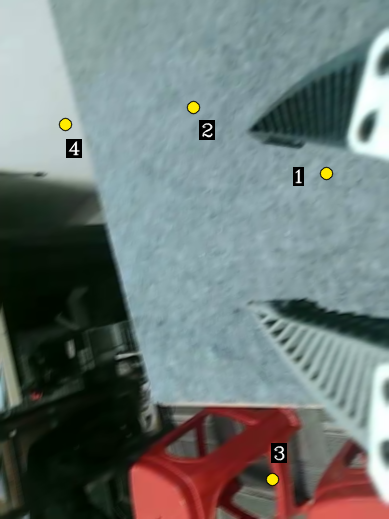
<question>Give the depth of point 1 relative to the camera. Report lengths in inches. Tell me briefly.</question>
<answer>I'd estimate 8.9 inches.</answer>
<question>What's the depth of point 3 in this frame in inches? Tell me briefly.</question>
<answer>The camera is 47.6 inches from point 3.</answer>
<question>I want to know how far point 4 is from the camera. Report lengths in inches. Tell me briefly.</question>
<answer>The camera is 31.2 inches from point 4.</answer>
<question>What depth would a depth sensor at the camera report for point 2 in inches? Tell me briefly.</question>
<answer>Depth: 11.8 inches.</answer>
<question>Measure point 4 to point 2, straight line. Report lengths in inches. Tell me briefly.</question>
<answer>The distance is about 23.2 inches.</answer>
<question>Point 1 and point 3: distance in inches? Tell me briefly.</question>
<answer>Approximately 49.6 inches.</answer>
